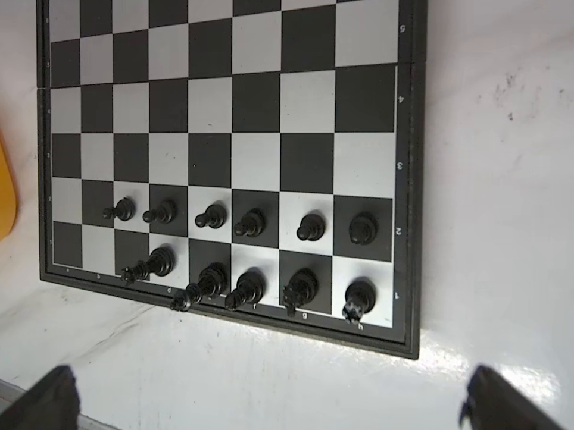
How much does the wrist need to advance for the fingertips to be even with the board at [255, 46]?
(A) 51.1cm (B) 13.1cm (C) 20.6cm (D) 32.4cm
C
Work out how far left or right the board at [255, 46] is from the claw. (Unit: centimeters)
0.6cm to the left
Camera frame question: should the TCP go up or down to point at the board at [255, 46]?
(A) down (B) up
B
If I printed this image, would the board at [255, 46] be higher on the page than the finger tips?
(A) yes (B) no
A
